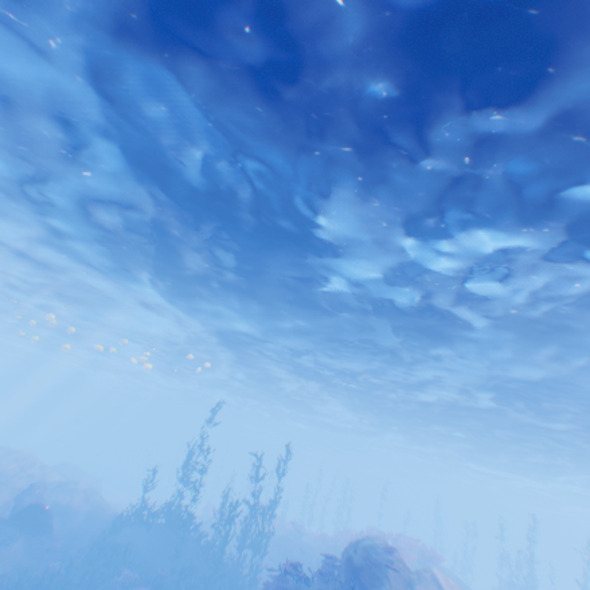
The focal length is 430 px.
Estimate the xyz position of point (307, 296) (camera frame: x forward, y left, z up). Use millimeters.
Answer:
(17969, -525, -25)

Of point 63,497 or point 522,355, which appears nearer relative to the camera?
point 522,355

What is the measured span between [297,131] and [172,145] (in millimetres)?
3711

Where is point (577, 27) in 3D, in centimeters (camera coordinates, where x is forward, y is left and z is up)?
(614, -418, 396)

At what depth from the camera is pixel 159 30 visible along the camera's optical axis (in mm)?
8192

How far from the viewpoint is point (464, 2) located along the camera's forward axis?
20.5 feet

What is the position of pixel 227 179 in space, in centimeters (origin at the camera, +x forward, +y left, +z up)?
(1199, 187, 325)

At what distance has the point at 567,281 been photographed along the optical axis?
1197cm

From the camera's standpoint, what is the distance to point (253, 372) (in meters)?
35.2

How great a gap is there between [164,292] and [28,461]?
1458cm

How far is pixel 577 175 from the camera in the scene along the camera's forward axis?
8.55 metres

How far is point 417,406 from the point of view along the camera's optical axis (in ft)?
100

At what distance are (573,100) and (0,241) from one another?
24.8m

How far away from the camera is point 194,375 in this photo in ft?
146

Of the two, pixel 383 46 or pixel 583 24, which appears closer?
pixel 583 24

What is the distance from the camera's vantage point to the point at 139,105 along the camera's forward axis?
33.7ft

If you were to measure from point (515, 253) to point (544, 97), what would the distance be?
16.6ft

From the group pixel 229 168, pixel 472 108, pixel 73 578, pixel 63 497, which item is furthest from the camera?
pixel 63 497

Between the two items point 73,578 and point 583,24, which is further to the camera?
point 73,578

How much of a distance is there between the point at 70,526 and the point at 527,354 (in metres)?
23.4

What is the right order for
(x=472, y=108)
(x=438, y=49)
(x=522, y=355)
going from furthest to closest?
(x=522, y=355), (x=472, y=108), (x=438, y=49)

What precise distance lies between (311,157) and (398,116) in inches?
97.7

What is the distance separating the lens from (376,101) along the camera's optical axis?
8.28 meters
